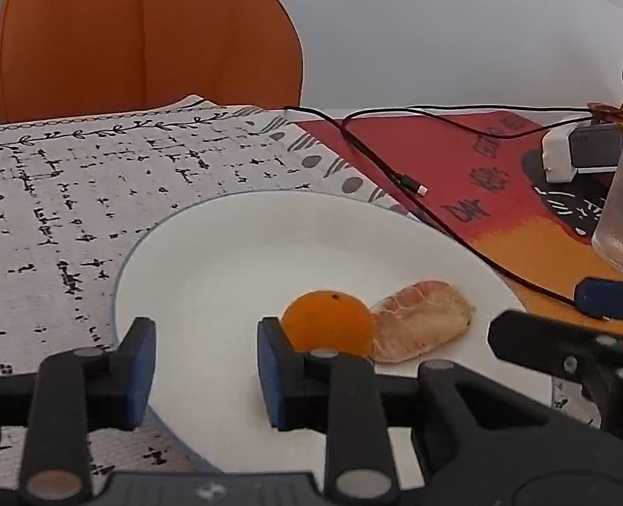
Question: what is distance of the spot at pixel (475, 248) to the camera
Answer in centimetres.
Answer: Looks like 39.9 centimetres.

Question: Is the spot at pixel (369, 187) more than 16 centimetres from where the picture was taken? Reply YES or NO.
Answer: YES

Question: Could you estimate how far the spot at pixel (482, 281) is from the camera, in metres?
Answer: The depth is 0.292 metres.

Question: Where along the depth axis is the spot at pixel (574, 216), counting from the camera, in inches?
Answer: The spot at pixel (574, 216) sits about 20.2 inches away.

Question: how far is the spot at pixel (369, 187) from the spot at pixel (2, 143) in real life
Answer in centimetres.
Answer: The distance is about 29.2 centimetres.

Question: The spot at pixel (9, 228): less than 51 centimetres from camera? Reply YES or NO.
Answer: YES

